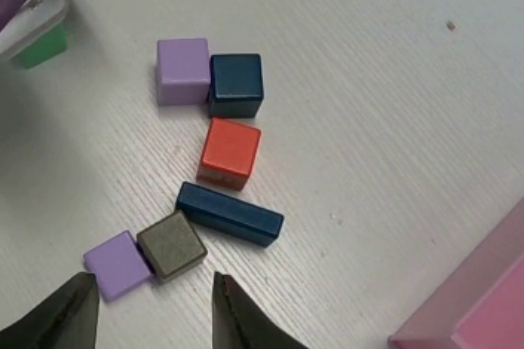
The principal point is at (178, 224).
Operator: Camera-frame coordinates of the long dark blue bar (x right, y down, z forward), in centimeters?
Robot: (2.9, -0.5, 32.3)
